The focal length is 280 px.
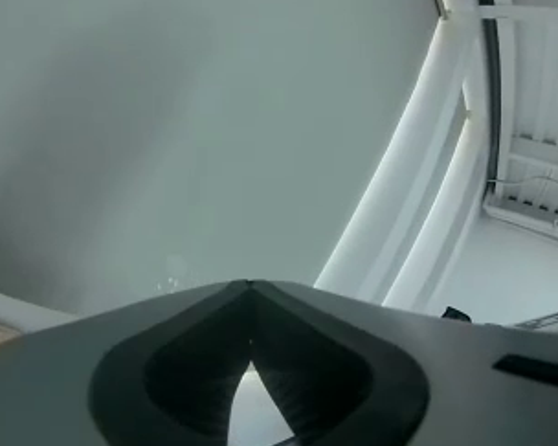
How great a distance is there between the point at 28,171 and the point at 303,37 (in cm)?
73.2

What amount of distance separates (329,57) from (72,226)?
32.48 inches

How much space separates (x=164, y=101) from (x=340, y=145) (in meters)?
0.660

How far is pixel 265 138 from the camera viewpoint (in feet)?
2.339

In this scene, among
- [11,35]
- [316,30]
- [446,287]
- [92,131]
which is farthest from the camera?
[446,287]

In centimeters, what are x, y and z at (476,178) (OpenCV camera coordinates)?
(180.5, -30.9, 227.5)

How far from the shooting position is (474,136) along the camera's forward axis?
1.934m

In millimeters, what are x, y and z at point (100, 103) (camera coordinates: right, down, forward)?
(-327, -203, 409)

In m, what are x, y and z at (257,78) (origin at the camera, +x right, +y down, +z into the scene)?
(-0.048, -0.352, 0.610)

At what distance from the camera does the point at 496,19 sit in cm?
110.9

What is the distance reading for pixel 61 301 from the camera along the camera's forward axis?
53.5 cm

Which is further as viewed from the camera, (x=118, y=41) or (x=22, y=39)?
(x=118, y=41)

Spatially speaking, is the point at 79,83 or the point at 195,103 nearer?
the point at 79,83

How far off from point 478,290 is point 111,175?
382.6 cm

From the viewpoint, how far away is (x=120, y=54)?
0.388 m

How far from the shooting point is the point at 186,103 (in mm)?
522

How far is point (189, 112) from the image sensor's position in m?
0.539

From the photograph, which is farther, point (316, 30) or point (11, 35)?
point (316, 30)

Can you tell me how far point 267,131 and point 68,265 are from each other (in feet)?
1.888

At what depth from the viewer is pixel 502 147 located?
2248 millimetres

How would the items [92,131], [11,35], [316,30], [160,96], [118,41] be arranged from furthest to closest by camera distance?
[316,30], [160,96], [92,131], [118,41], [11,35]

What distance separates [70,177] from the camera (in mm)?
436

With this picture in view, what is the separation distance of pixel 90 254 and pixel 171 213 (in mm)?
201
